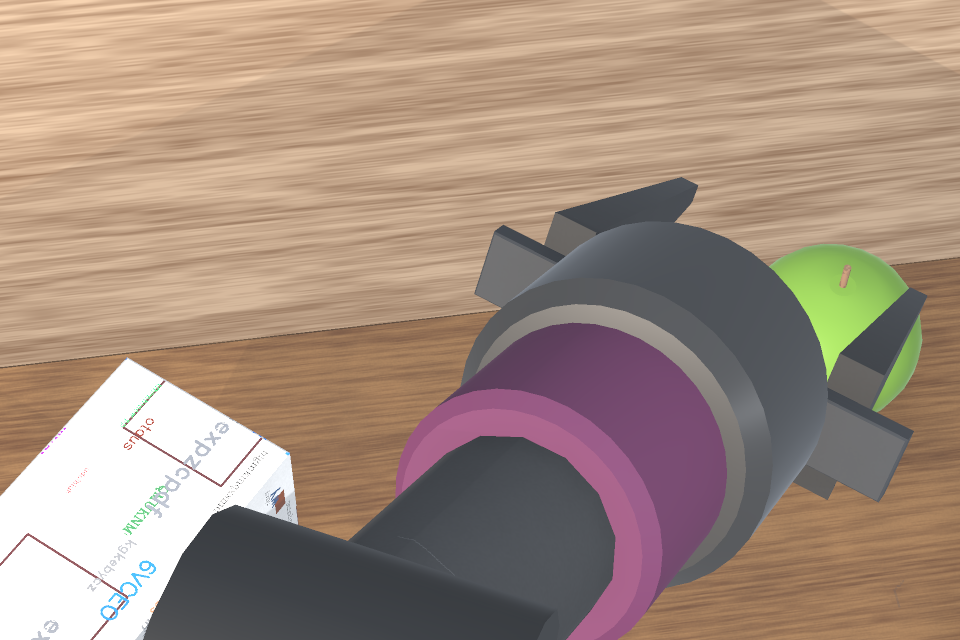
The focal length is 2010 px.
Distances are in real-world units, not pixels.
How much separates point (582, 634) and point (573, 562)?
33mm

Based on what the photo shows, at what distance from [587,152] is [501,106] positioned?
5.8 centimetres

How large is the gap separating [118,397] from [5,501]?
0.049 m

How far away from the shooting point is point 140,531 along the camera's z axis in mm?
608

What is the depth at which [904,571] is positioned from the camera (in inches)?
27.24

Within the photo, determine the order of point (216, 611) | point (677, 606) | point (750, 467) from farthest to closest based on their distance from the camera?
point (677, 606) > point (750, 467) > point (216, 611)

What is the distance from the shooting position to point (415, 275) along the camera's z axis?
1.007m

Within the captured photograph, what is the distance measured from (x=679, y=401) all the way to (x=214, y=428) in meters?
0.251

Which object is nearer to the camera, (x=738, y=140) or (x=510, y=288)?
(x=510, y=288)

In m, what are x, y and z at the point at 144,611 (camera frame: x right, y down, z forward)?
(-0.099, 0.086, 0.593)

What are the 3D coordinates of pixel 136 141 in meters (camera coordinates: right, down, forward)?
(-0.153, -0.079, 0.893)

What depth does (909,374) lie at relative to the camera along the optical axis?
0.698m

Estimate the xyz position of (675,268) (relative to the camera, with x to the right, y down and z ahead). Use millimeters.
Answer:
(42, -11, 437)

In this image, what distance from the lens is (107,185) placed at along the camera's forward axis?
3.002ft

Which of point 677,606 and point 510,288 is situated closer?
point 510,288

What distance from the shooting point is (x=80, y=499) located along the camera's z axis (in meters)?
0.614

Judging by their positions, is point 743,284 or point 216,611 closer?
point 216,611

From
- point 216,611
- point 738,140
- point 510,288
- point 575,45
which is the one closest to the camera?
point 216,611

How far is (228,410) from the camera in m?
0.726

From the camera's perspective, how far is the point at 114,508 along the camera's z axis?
24.13 inches

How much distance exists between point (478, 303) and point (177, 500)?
0.435 meters

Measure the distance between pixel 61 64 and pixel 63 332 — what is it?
0.641ft

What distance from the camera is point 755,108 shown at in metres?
0.939
